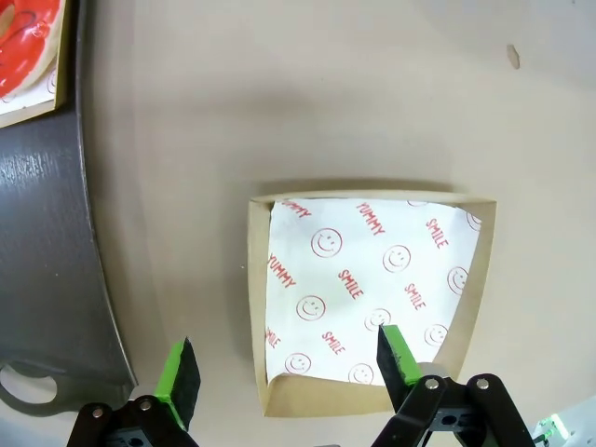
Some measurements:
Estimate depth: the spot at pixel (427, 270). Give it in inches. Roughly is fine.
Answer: It's about 8 inches away.
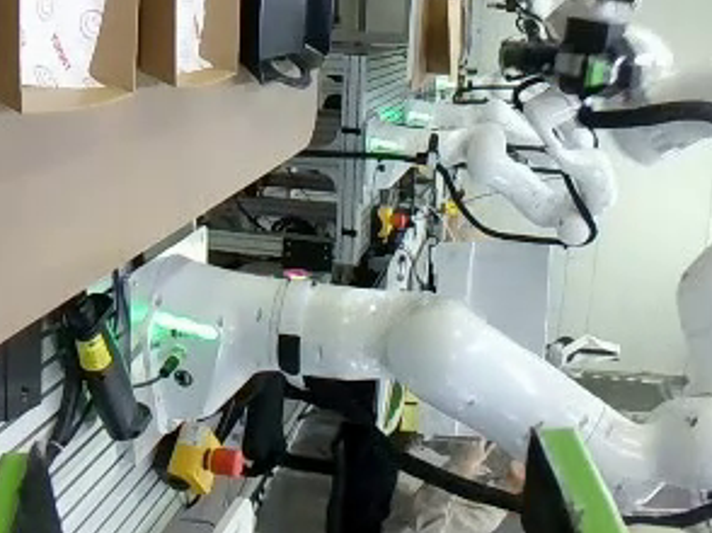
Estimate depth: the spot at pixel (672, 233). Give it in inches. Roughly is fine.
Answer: It's about 176 inches away.
